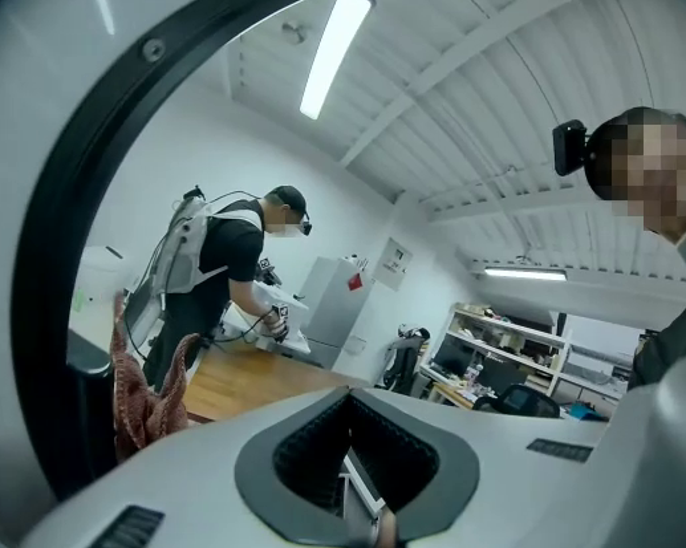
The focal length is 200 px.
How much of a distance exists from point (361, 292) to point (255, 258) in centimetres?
140.4

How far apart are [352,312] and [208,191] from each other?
204.4 cm

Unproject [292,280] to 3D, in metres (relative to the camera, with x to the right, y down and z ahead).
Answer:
(-0.585, 0.075, 2.289)

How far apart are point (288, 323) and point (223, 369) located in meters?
0.602

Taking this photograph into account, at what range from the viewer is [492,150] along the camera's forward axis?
1.387 meters

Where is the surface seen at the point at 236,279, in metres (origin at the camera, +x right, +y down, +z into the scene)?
(-0.437, 0.019, 0.777)

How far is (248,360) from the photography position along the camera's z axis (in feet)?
2.683

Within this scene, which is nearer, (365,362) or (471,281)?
(365,362)

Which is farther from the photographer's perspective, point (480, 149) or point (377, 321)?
point (377, 321)

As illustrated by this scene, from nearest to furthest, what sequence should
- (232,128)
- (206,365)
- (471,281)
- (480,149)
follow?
(206,365), (480,149), (232,128), (471,281)

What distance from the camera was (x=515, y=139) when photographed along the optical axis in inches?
45.24

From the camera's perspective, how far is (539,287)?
256.8 cm

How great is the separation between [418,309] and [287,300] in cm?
235.4

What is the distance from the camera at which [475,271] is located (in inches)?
137.55

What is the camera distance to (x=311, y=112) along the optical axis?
1503 mm

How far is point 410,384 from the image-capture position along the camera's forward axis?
1.651 m

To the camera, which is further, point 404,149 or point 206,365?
point 404,149

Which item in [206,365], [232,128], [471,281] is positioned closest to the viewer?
[206,365]

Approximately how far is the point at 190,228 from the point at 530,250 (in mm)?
3687

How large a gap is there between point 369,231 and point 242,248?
6.953 ft

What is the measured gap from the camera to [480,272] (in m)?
3.388

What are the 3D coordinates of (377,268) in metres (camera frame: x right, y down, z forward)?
(0.443, -0.071, 2.547)

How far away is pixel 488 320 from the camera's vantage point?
9.074 ft
